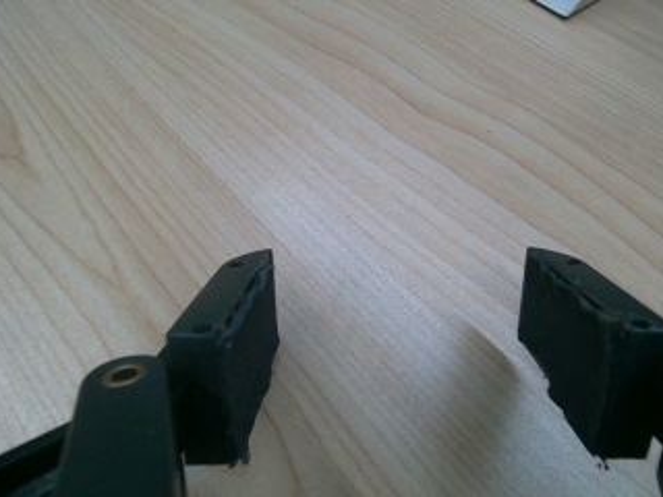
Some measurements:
Question: how far is pixel (330,450) from pixel (353,313) in real life
(in m) Digits only.
Answer: 0.032

Question: I want the one farther from the camera, pixel (514,50) or pixel (330,450).
Answer: pixel (514,50)

Question: In this picture, how far from the camera is pixel (384,361) in m? Digits only.
Answer: 0.108

